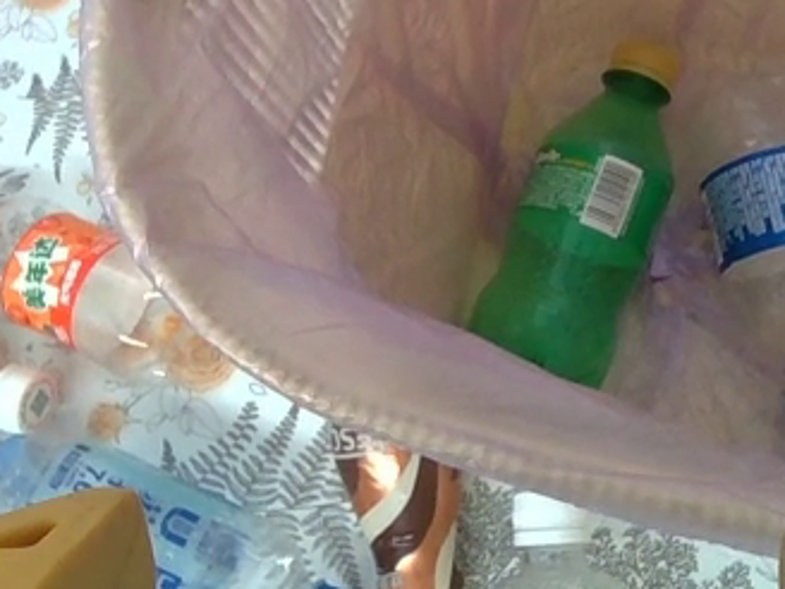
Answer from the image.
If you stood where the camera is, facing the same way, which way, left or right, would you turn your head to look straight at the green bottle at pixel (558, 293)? right
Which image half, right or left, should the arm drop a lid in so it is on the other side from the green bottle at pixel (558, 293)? left
